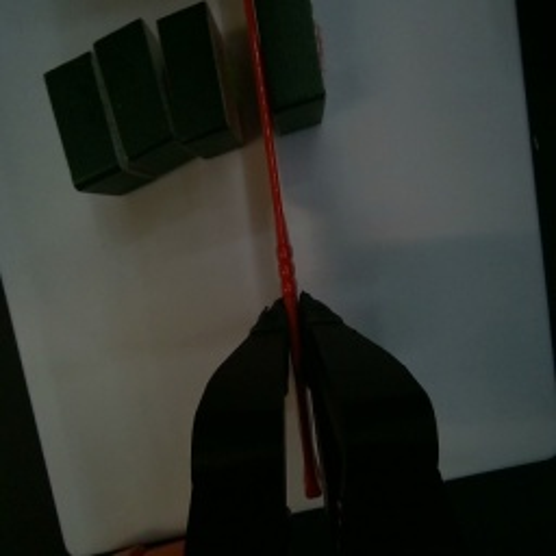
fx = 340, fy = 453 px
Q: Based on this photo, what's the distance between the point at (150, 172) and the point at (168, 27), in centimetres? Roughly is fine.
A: 5 cm
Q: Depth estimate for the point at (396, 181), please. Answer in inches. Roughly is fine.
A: 6 in
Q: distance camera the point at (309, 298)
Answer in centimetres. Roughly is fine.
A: 13 cm
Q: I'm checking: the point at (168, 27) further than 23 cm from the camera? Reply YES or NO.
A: NO
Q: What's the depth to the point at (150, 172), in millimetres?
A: 154 mm
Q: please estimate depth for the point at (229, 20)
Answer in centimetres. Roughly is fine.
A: 16 cm
